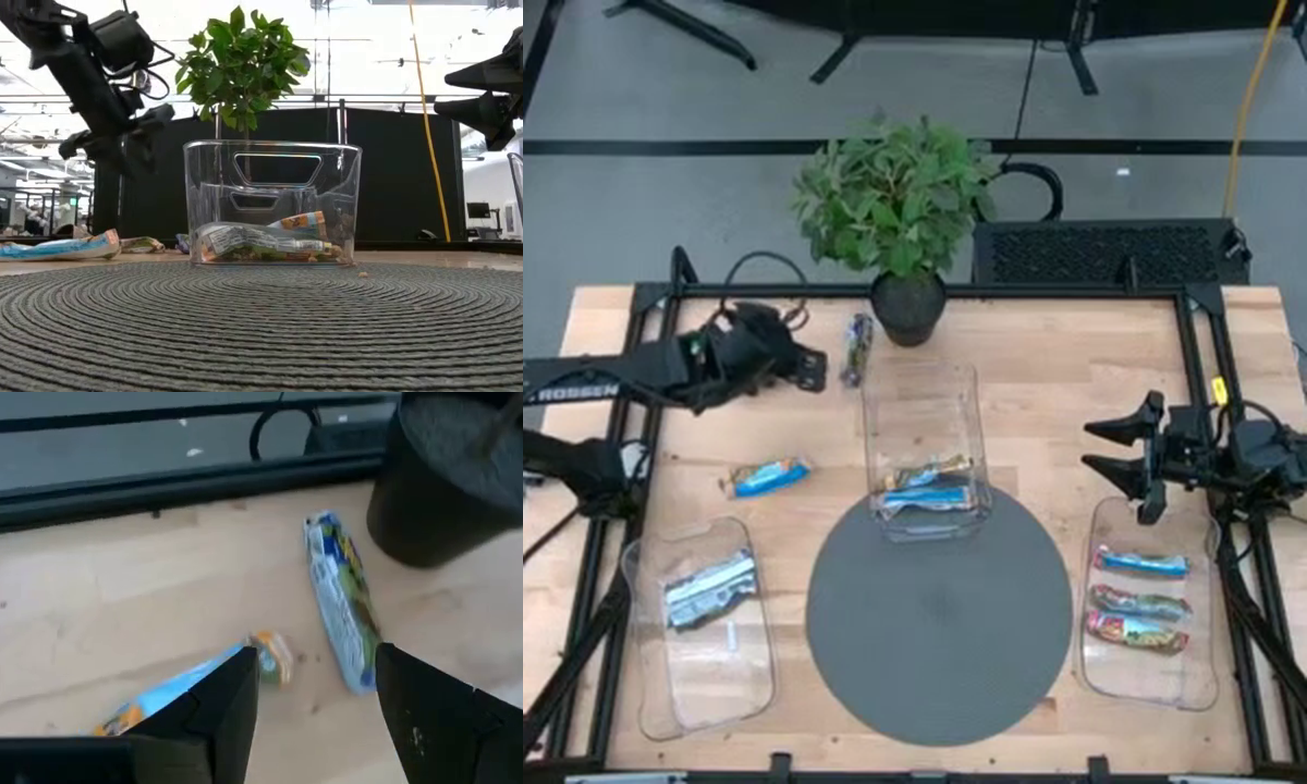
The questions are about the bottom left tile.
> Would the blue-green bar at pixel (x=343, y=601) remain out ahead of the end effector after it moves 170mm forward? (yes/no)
no
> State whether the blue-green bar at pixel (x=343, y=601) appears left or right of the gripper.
right
